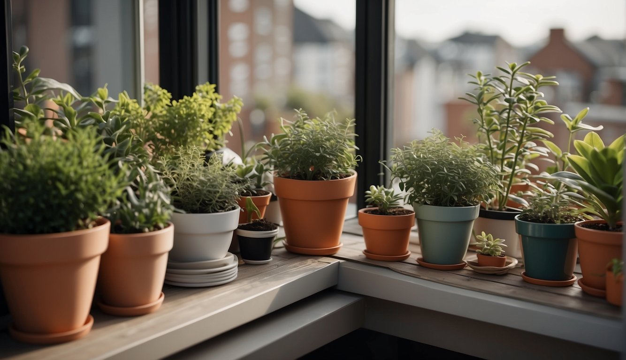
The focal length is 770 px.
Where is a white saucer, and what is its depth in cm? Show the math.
Pixel: (200, 283)
Opposite edges: (165, 283), (236, 278)
Size in the image = √((236 - 165)² + (283 - 278)²) = 71 px
Real size ≈ 13.0 cm
Depth = focal length · real size / size in the image = 770 · 13.0 / 71 = 141.0 cm
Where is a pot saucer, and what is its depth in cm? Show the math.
Pixel: (54, 335)
Opposite edges: (11, 336), (91, 329)
Size in the image = √((91 - 11)² + (336 - 329)²) = 80 px
Real size ≈ 12.4 cm
Depth = focal length · real size / size in the image = 770 · 12.4 / 80 = 119.3 cm
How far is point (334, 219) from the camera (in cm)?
161.4
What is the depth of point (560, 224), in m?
1.398
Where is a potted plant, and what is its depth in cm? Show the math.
Pixel: (509, 138)
Opposite edges: (509, 253), (515, 63)
Size in the image = √((515 - 509)² + (253 - 63)²) = 190 px
Real size ≈ 39.4 cm
Depth = focal length · real size / size in the image = 770 · 39.4 / 190 = 159.7 cm
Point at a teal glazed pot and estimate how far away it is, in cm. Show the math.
Pixel: (444, 232)
Opposite edges: (434, 263), (453, 206)
Size in the image = √((453 - 434)² + (263 - 206)²) = 60 px
Real size ≈ 11.8 cm
Depth = focal length · real size / size in the image = 770 · 11.8 / 60 = 151.4 cm
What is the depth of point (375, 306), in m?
1.597
